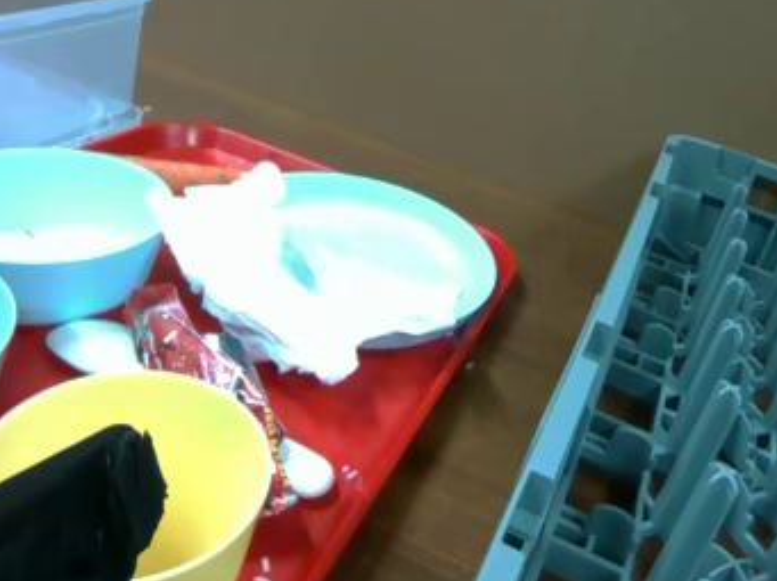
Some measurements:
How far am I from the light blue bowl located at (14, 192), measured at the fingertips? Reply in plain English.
Measured at the fingertips, my distance to the light blue bowl located at (14, 192) is 41.0 centimeters.
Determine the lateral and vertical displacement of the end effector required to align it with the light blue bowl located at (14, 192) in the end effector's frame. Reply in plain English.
To center the light blue bowl located at (14, 192) on the tool axis, the gripper moves 26.9 centimeters to the left and 9.5 centimeters down.
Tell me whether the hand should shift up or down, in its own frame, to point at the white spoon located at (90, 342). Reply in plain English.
For pointing at the white spoon located at (90, 342), the required vertical shift in the tool frame is down.
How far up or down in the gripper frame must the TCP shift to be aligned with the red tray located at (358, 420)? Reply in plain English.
In the tool frame, the vertical correction needed to align with the red tray located at (358, 420) is 17.7 centimeters down.
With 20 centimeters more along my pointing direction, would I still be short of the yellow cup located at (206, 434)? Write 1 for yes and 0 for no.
0
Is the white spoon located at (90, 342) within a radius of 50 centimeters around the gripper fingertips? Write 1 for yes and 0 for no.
1
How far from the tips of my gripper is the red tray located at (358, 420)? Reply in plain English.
The straight-line distance between the gripper tips and the red tray located at (358, 420) is 28.1 centimeters.
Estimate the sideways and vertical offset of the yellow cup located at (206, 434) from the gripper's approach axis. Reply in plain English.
In the gripper's frame, pointing the fingers straight at the yellow cup located at (206, 434) calls for a shift of 9.5 centimeters to the left and 9.7 centimeters down.
